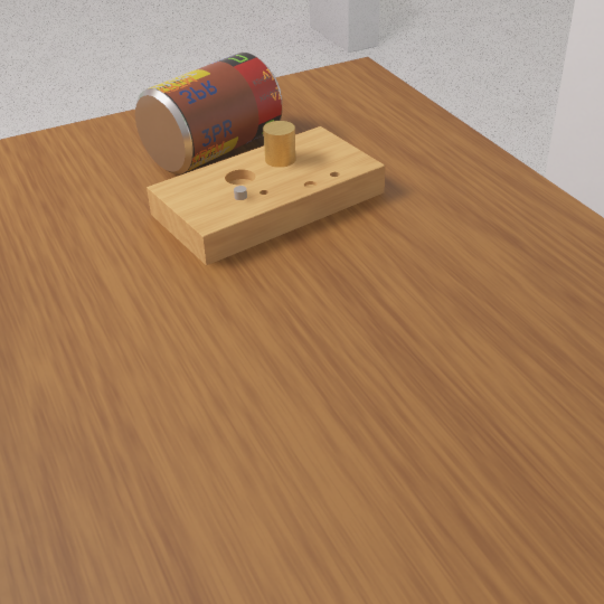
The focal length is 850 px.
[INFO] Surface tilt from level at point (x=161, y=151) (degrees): 90 degrees
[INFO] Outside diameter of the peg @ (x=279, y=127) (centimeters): 2.5 centimetres
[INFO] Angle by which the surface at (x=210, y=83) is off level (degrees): 24 degrees
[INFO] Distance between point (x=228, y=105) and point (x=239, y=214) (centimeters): 12.5 centimetres
